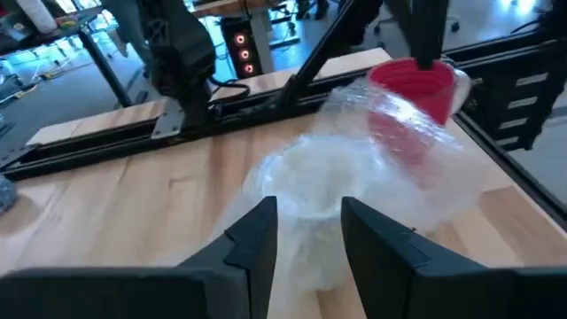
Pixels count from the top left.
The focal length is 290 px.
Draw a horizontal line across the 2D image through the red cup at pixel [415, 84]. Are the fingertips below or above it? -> below
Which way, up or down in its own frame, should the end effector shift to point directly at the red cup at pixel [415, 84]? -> up
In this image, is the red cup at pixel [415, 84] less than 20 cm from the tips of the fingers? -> no
